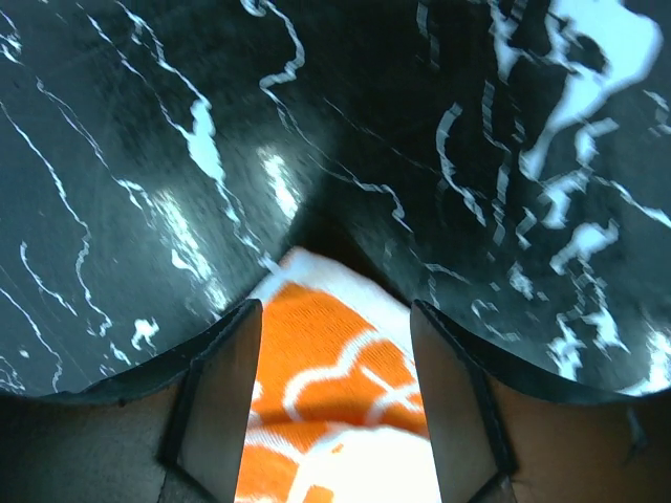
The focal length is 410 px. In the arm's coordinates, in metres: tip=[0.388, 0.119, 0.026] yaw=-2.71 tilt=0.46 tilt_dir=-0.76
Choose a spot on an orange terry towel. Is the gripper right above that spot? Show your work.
Orange terry towel: pixel (337, 429)
Spot straight below the gripper: (340, 293)
Error right in the picture ≈ -0.003 m
Error up in the picture ≈ -0.076 m
Picture right, in the arm's axes = (cos(yaw), sin(yaw)) = (cos(-2.71), sin(-2.71)) = (-0.908, -0.418)
Picture up, in the arm's axes = (-sin(yaw), cos(yaw)) = (0.418, -0.908)
Move = error right × picture right + error up × picture up = -0.003 × (-0.908, -0.418) + (-0.076) × (0.418, -0.908) = (-0.029, 0.070) m
Goal = tip + move = (0.388, 0.119) + (-0.029, 0.070) = (0.359, 0.189) m
Length of the move = √((-0.029)² + 0.070²) = 0.076 m
Lined up (within 0.02 m)? 0.076 ≥ 0.02, so no
